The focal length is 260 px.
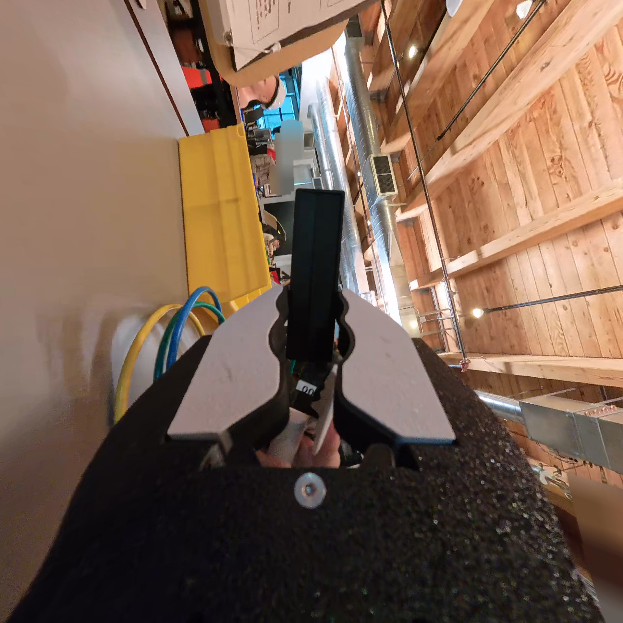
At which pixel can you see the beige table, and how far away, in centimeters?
(84, 202), 16.3 centimeters

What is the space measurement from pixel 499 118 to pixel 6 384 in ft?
11.952

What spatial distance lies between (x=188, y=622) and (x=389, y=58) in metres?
5.931

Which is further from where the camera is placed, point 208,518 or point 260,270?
point 260,270

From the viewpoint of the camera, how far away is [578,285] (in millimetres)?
2308

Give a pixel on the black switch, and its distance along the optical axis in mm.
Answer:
(315, 252), 117 mm

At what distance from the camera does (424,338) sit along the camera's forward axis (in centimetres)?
448.4

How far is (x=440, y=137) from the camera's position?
3587mm

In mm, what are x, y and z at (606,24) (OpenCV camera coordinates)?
(2058, -2002, 1823)

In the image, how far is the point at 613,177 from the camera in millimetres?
1970

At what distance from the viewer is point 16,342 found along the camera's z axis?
0.107m

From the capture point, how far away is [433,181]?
3428 millimetres

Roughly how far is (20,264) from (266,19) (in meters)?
0.408

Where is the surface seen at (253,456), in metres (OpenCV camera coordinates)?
(-0.013, 0.032, 0.058)

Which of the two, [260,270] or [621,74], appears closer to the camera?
[260,270]

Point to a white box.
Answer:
[269,33]

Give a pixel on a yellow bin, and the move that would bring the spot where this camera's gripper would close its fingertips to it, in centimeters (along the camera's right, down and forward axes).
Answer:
(219, 219), offset (-12.6, -11.6, 21.5)

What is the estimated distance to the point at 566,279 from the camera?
2388 mm

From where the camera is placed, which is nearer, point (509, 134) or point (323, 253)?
point (323, 253)

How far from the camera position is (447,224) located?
12.471ft

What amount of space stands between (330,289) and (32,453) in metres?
0.141
